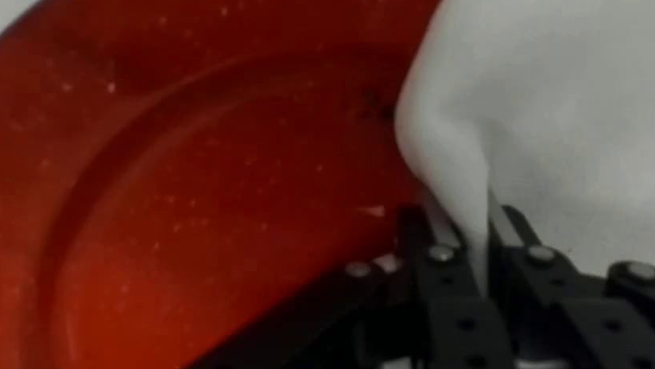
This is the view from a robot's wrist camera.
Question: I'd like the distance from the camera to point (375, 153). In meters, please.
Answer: Measured from the camera, point (375, 153) is 0.186 meters away.

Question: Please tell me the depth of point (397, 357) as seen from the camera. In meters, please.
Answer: From the viewpoint of this photo, point (397, 357) is 0.128 meters away.

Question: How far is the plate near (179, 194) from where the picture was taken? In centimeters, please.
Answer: From the viewpoint of this photo, the plate near (179, 194) is 17.3 centimeters away.

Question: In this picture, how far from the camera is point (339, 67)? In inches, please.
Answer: Looking through the camera, point (339, 67) is about 6.9 inches away.

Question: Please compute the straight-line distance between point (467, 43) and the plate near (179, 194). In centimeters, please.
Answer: The plate near (179, 194) lies at a distance from point (467, 43) of about 9.3 centimeters.

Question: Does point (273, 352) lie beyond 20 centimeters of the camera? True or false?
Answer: False

